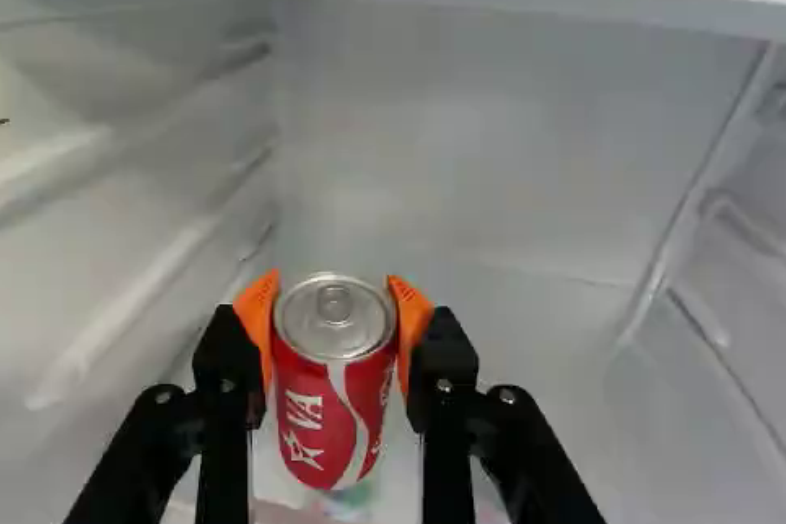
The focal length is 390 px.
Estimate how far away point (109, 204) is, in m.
0.177
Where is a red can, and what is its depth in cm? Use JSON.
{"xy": [332, 319], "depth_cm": 16.0}
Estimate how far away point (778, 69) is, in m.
0.268
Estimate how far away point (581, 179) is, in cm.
34.1
